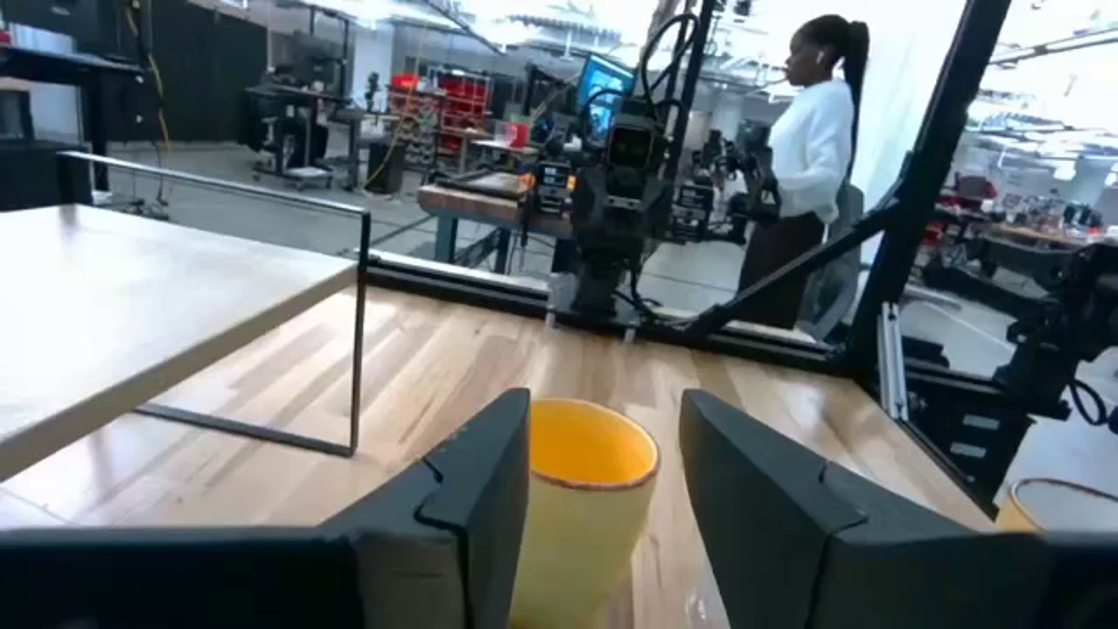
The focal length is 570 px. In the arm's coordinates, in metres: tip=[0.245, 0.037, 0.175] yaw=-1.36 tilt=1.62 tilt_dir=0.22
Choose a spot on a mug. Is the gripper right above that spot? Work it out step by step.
Mug: at (591, 448)
Where the gripper would land: below the picture
Offset right in the picture ≈ 0.024 m
Offset up in the picture ≈ 0.187 m
Picture right, in the arm's axes = (cos(yaw), sin(yaw)) = (cos(-1.36), sin(-1.36)) = (0.209, -0.978)
Picture up, in the arm's axes = (-sin(yaw), cos(yaw)) = (0.978, 0.209)
Move = offset right × picture right + offset up × picture up = 0.024 × (0.209, -0.978) + 0.187 × (0.978, 0.209) = (0.188, 0.016) m
New position = tip + move = (0.245, 0.037) + (0.188, 0.016) = (0.433, 0.053) m
Length of the move = √(0.188² + 0.016²) = 0.189 m
Lined up (within 0.02 m)? 0.189 ≥ 0.02, so no
